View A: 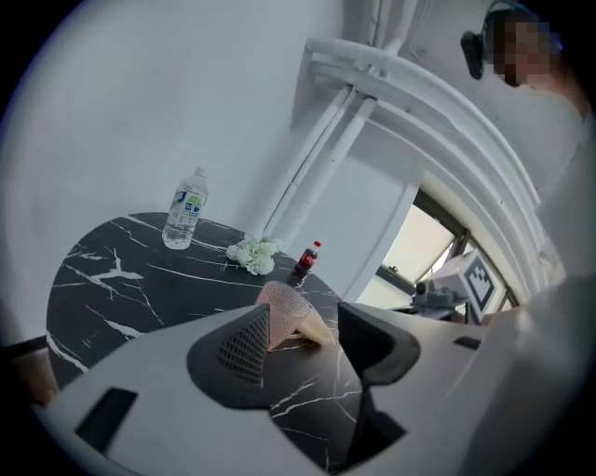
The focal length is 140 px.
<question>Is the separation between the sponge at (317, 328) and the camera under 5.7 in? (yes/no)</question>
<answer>No</answer>
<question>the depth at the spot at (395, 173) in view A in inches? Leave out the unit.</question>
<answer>34.6</answer>
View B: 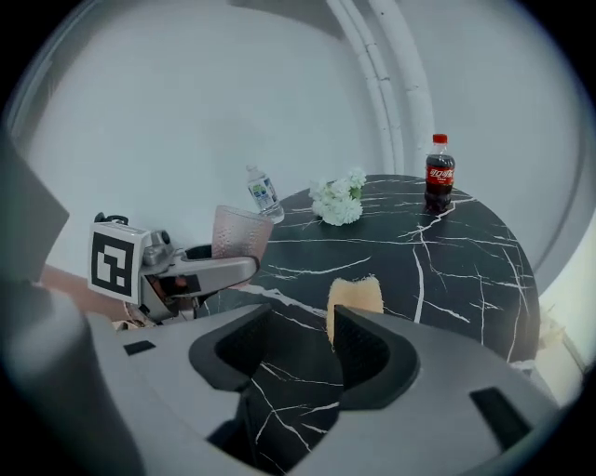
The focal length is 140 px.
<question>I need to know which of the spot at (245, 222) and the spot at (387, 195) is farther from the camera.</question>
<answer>spot at (387, 195)</answer>
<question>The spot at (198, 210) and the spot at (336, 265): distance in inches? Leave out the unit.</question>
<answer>32.0</answer>
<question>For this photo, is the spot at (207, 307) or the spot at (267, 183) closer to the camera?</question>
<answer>spot at (207, 307)</answer>
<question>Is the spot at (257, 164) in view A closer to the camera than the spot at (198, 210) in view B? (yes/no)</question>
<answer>No</answer>
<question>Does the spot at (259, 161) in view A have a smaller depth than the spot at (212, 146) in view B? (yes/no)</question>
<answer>No</answer>
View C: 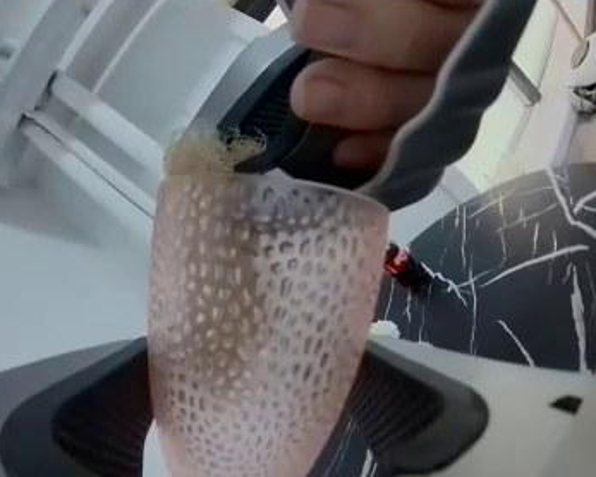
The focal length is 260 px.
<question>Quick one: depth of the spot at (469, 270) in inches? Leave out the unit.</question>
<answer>17.9</answer>
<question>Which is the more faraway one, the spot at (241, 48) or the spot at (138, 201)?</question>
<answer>spot at (241, 48)</answer>
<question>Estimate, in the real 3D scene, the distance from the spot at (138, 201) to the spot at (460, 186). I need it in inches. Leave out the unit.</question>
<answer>47.3</answer>
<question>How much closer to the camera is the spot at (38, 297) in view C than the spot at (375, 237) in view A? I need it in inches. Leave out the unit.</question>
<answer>17.0</answer>
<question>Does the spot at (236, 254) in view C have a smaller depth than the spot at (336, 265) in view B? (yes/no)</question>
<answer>Yes</answer>
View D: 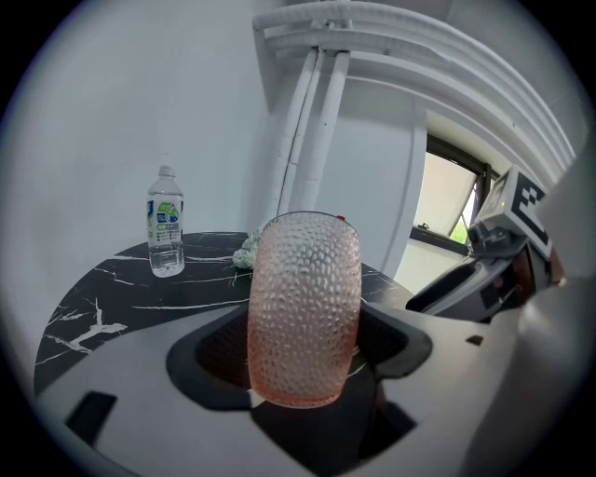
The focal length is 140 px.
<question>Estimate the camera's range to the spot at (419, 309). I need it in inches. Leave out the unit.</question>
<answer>5.1</answer>
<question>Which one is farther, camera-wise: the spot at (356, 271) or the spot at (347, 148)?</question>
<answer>spot at (347, 148)</answer>
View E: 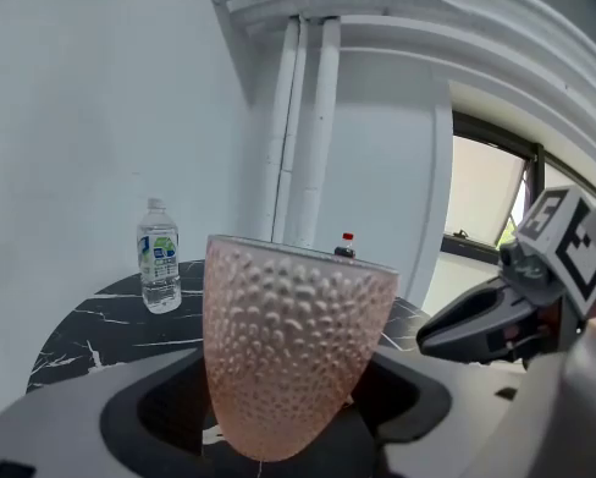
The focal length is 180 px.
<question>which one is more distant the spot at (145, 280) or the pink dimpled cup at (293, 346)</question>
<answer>spot at (145, 280)</answer>
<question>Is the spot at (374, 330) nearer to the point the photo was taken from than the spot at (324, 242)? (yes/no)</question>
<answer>Yes</answer>
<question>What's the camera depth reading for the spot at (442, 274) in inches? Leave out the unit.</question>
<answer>42.3</answer>
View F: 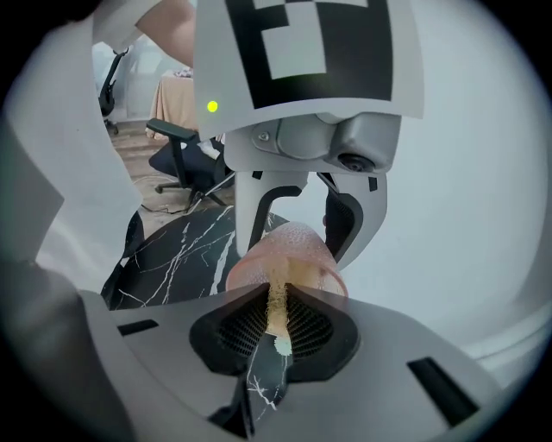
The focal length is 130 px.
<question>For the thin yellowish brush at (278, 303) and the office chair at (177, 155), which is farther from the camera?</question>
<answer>office chair</answer>
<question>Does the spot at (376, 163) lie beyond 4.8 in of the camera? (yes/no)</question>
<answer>No</answer>
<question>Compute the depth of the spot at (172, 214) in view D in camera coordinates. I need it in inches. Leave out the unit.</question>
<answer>7.4</answer>
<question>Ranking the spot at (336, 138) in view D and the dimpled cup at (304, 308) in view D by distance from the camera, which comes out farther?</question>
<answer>spot at (336, 138) in view D</answer>
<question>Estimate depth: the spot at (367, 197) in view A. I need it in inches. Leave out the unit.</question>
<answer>36.4</answer>
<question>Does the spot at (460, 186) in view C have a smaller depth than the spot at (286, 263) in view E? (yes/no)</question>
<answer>No</answer>
